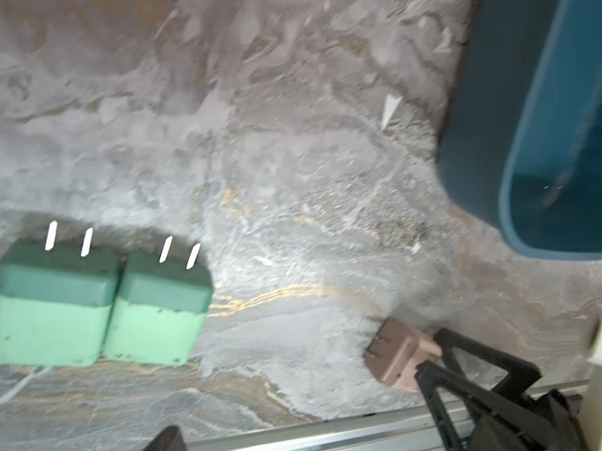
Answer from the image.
Input: How far forward until the jaws are level with the pinkish-tan cube plug near (x=402, y=346)?
Output: 12.6 cm.
Input: Based on this wrist cam shot, is the pinkish-tan cube plug near (x=402, y=346) left of where the TCP is now? (yes/no)
Output: No.
